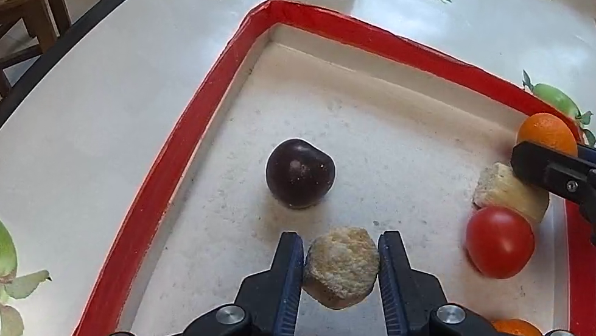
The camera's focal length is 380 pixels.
Q1. Which way in the image should the beige chunk be dragged so it ends up nearer the dark plum, left or right?
A1. Left

Q2. Suppose the image is cut down the middle and the two halves trade places. Would the beige chunk then sit in the left-hand half?
A2. Yes

Q3. Reading the photo row by row from the bottom, which of the dark plum or the red tomato at [499, 242] would you reach first?
A3. The red tomato

Q4. Moving sideways at a steady speed, the red-rimmed tray at [187, 136] would exit the picture slowest by heading which way, left or right?
A4. Right

Q5. If this image were rotated 180 degrees, on which side of the red tomato at [499, 242] would the dark plum be, right or left?
A5. Right

Q6. Suppose the image is cut in two down the middle and only the right piece is saved. Is the part of the red-rimmed tray at [187, 136] in the saved piece?
A6. No

